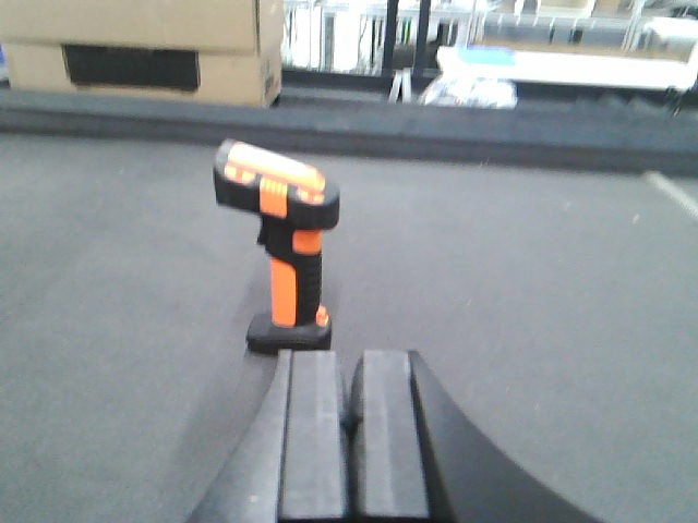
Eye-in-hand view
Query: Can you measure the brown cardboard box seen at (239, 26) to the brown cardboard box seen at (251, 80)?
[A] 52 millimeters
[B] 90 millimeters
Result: B
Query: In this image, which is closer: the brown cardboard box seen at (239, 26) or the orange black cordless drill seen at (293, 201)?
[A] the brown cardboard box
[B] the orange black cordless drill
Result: B
